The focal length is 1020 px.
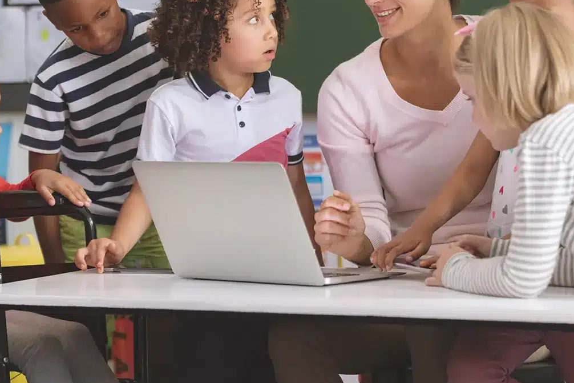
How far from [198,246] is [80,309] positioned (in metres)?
0.23

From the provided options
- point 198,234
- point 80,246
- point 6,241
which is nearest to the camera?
point 198,234

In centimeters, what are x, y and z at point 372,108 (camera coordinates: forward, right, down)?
(195, 16, -16)

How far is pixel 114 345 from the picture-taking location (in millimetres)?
2472

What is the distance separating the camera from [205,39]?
81.2 inches

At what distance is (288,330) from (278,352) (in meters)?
0.04

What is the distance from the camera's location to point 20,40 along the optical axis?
11.4 feet

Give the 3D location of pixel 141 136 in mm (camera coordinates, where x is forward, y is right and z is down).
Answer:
(2042, -292, -111)

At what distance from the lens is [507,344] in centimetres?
150

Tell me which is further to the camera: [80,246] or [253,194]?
[80,246]

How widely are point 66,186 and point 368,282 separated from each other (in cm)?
69

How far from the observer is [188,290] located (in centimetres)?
142

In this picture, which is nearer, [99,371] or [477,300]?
[477,300]

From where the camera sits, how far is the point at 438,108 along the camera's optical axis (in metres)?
1.93

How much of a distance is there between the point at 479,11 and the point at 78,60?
125 cm

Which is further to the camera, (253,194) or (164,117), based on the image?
(164,117)

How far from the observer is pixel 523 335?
4.98ft

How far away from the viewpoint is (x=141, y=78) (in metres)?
2.33

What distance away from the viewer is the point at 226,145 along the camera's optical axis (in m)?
2.05

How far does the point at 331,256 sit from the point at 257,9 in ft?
4.26

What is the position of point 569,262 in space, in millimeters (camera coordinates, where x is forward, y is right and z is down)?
(1414, 381, 95)

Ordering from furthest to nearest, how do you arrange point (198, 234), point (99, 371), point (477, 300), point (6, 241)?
1. point (6, 241)
2. point (99, 371)
3. point (198, 234)
4. point (477, 300)

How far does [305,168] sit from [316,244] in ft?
3.67
